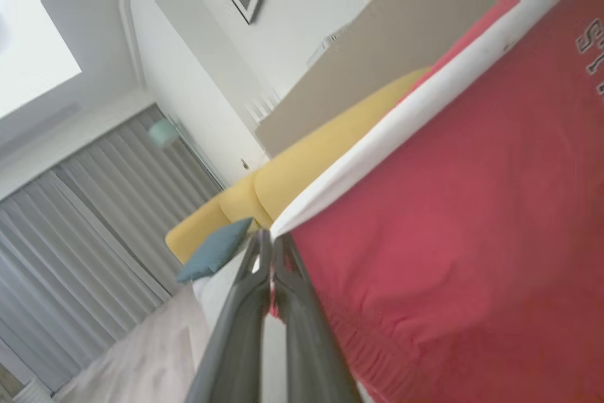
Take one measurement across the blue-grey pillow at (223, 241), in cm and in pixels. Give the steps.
True span ≈ 50.6 cm
Opposite edges: (191, 280), (243, 218)
Apparent span = sqrt((243 - 191)^2 + (280 - 218)^2) = 81 px
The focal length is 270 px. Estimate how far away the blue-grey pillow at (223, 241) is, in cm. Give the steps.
Distance from the camera = focal length * true span / apparent span = 270 * 50.6 / 81 = 168.7 cm
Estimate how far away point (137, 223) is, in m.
3.401
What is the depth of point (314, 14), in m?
1.196
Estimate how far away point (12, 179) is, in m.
2.940
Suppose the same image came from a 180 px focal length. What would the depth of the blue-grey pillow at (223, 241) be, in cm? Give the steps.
Distance from the camera = focal length * true span / apparent span = 180 * 50.6 / 81 = 112.4 cm
